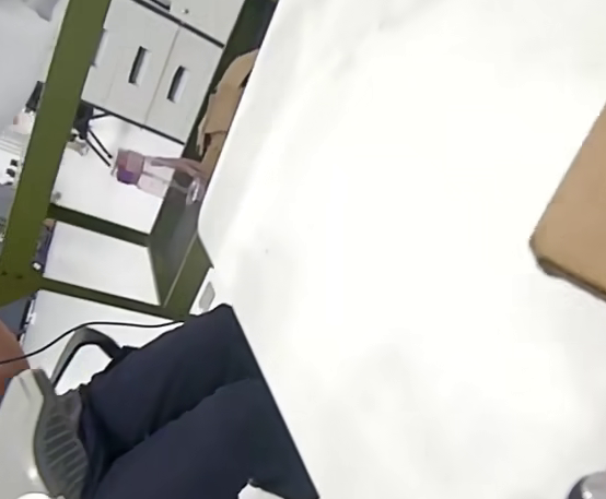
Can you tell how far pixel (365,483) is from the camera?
About 10.7 in.

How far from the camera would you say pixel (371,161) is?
About 13.6 in.

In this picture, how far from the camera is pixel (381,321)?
About 11.7 in.

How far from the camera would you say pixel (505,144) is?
About 9.8 in.

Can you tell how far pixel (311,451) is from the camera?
About 12.7 in.

